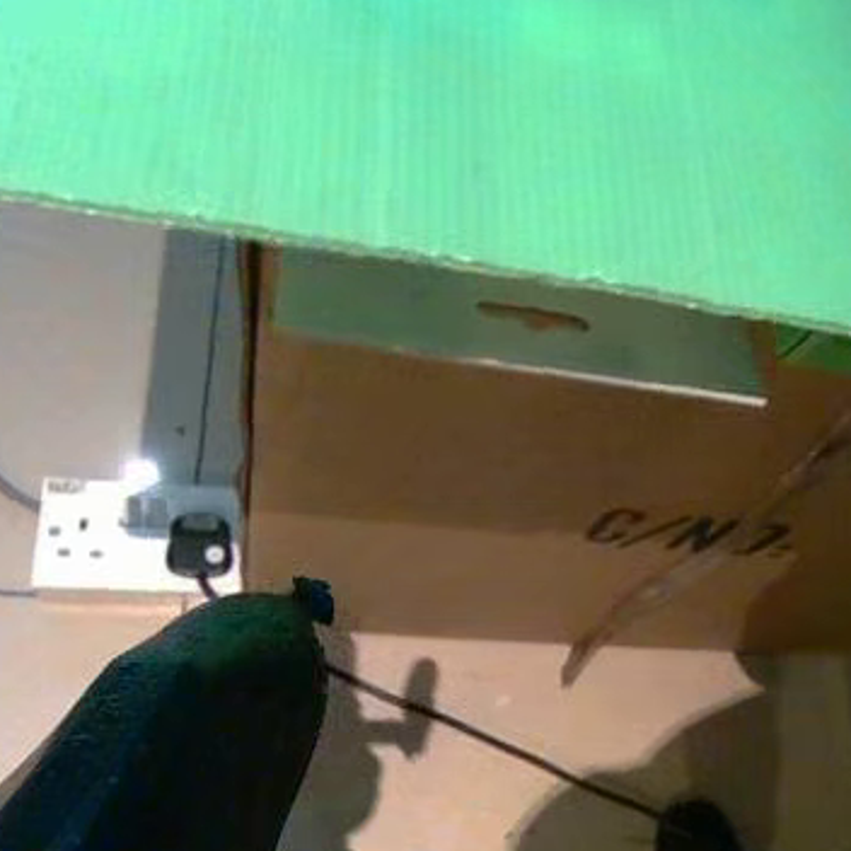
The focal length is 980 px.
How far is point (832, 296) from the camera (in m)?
0.198
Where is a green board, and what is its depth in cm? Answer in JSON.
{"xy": [799, 141], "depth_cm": 21.1}
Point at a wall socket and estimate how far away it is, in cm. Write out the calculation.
Location: (100, 545)
Opposite edges: (135, 600), (139, 491)
Apparent size = sqrt((139 - 135)^2 + (600 - 491)^2) = 109 px
Physical size: about 7.6 cm
Distance = focal length * physical size / apparent size = 980 * 7.6 / 109 = 68.3 cm
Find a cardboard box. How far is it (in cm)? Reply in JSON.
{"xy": [491, 501], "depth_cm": 49.1}
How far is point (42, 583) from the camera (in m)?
0.660
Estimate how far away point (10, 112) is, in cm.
15.3
